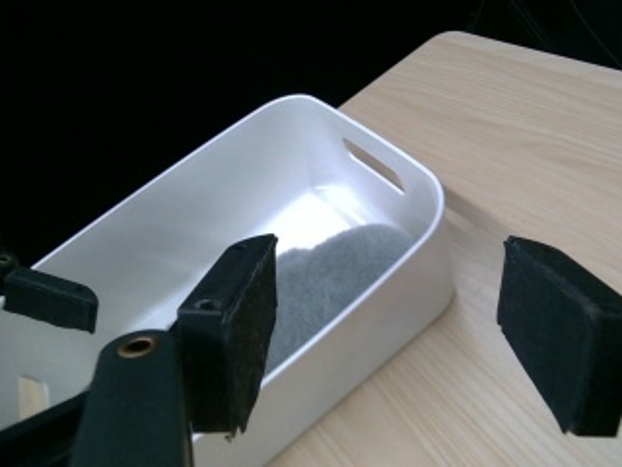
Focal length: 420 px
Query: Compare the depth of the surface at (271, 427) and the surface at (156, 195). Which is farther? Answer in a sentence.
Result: Between the surface at (271, 427) and the surface at (156, 195), the object deeper in the scene is the surface at (156, 195).
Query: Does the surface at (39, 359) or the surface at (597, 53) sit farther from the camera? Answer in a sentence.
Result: Looking at the surface at (39, 359) and the surface at (597, 53), the one further back is the surface at (597, 53).
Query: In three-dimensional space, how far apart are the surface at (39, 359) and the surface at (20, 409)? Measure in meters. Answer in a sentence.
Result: The 3D distance between the surface at (39, 359) and the surface at (20, 409) comes to 0.039 m.
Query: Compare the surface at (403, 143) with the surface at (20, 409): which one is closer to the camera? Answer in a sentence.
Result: Of the surface at (403, 143) and the surface at (20, 409), the shallower in depth is the surface at (20, 409).
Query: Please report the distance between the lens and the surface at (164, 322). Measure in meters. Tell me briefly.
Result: The surface at (164, 322) is at a depth of 0.365 m.
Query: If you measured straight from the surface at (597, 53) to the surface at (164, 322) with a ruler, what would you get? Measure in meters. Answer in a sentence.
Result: The Euclidean distance from the surface at (597, 53) to the surface at (164, 322) measures 1.320 m.
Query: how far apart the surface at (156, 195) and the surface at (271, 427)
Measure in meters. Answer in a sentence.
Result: The surface at (156, 195) and the surface at (271, 427) are 0.197 m apart.
